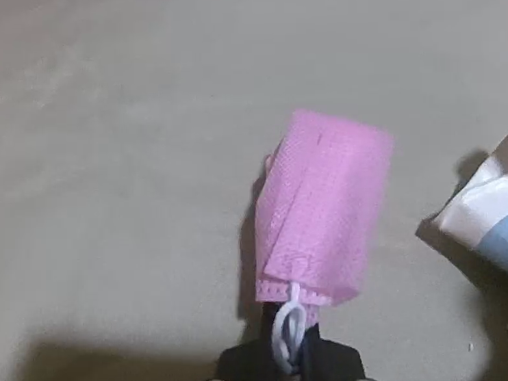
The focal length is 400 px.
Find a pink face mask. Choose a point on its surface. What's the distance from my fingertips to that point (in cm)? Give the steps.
Where the fingertips would meet: pixel (287, 323), depth ≈ 13.1 cm
Pink face mask: pixel (325, 214), depth ≈ 12.0 cm
Ahead = object depth − fingertip depth = 12.0 − 13.1 = -1.1 cm
Right of the fingertips ≈ 1.1 cm
Down from the fingertips ≈ -3.6 cm
Distance = √(ahead² + right² + down²) = √((-1.1)² + 1.1² + (-3.6)²) = 3.9 cm
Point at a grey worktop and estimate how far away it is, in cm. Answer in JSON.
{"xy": [26, 182], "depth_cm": 16.0}
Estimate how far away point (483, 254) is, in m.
0.128
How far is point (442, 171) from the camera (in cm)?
17.0
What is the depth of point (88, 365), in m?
0.116
